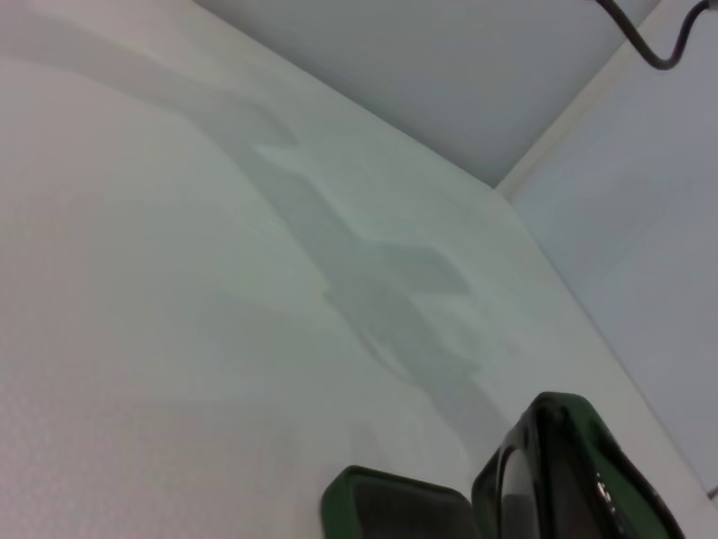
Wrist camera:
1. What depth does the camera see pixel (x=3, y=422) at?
17.7 centimetres
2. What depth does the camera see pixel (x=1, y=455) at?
17.1 centimetres
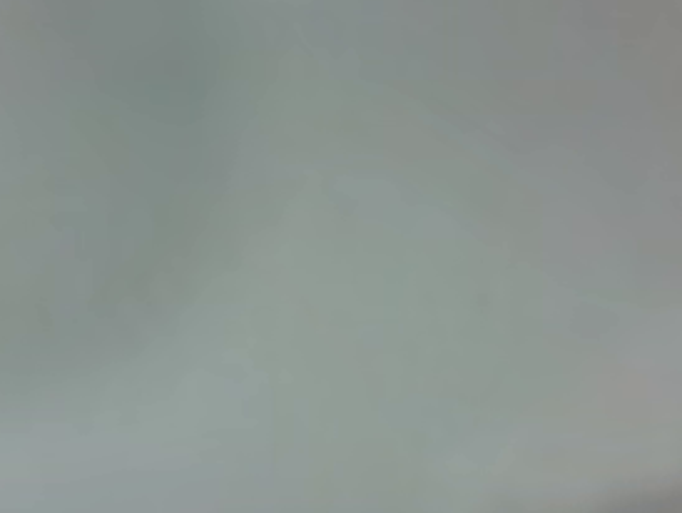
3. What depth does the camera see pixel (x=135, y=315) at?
24.3 centimetres
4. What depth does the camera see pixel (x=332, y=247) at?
24.7 centimetres
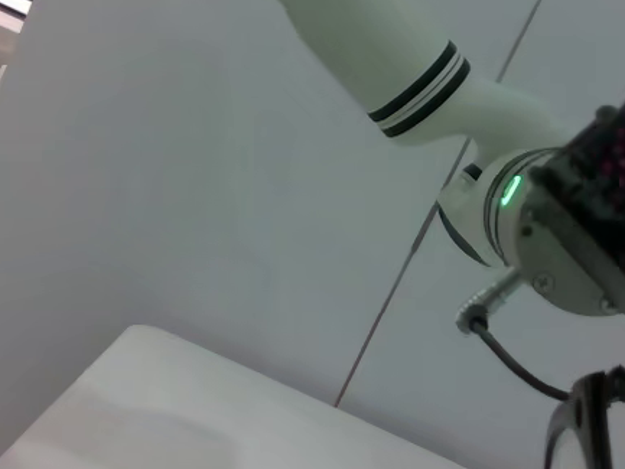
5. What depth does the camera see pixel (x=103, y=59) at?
70.0 centimetres
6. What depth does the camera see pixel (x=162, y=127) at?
71.5 centimetres
